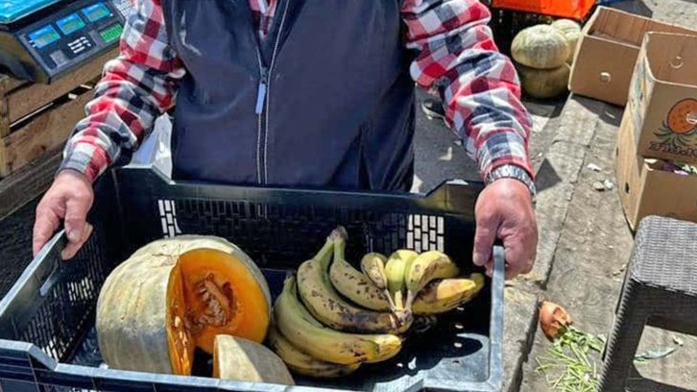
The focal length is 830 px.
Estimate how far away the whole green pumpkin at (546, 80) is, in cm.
546.9
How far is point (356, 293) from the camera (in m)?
1.609
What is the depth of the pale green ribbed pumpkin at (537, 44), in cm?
536.3
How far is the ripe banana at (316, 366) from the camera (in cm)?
158.8
